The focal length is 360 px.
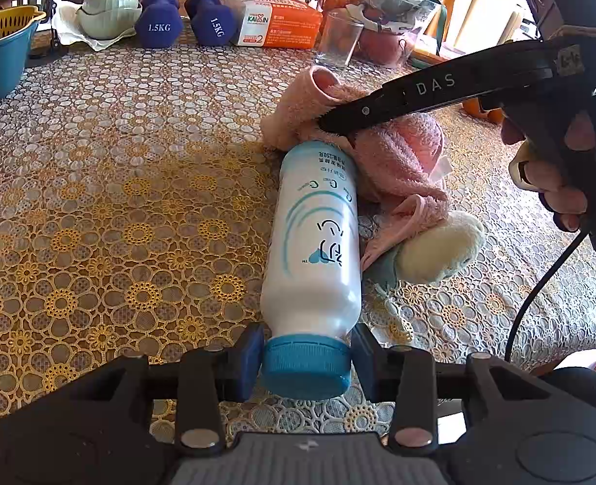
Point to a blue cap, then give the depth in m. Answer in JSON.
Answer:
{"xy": [306, 364], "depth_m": 0.119}

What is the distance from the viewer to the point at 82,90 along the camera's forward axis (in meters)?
0.309

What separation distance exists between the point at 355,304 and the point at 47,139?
0.284 m

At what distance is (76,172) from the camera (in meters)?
0.234

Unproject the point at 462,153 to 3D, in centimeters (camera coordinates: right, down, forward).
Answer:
(20.7, -11.2, 41.7)

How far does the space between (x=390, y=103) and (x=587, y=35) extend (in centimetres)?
11.4

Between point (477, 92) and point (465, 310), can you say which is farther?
point (465, 310)

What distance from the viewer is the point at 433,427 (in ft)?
0.203

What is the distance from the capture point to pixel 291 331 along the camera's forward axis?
0.427ft

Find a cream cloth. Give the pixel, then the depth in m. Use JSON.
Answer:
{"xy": [438, 245], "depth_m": 0.188}

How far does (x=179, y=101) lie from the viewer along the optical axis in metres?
0.331

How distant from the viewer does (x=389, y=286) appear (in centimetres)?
23.2

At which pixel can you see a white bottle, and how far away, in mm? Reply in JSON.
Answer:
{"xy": [318, 231], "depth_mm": 162}

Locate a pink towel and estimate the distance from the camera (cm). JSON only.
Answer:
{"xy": [389, 149], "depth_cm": 20.8}

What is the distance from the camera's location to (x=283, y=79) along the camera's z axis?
1.378ft

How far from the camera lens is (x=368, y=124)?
20.1 centimetres

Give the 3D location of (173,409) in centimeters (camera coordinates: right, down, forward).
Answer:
(-5.8, 7.7, 14.8)

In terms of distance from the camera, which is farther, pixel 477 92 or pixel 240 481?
pixel 477 92

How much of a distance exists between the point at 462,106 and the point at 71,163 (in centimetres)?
58.4

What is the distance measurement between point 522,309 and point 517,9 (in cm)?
200.7

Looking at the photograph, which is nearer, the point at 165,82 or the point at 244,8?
the point at 165,82
